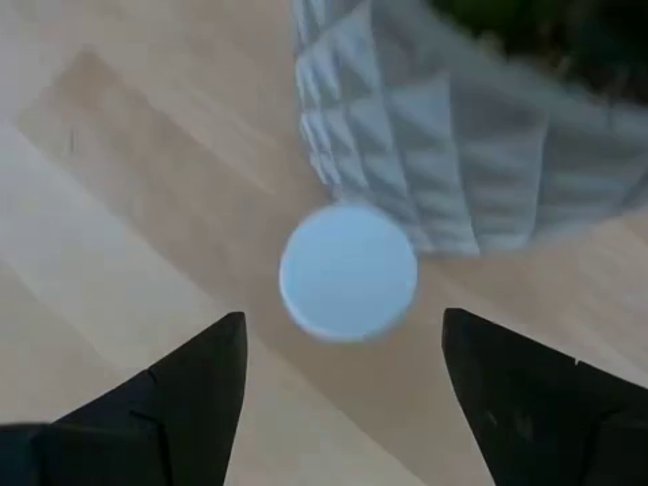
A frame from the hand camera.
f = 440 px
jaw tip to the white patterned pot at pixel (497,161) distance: 5.2 cm
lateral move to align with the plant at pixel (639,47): right 4.4 cm
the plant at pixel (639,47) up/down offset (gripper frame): up 6.2 cm
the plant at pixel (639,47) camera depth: 7.0 cm
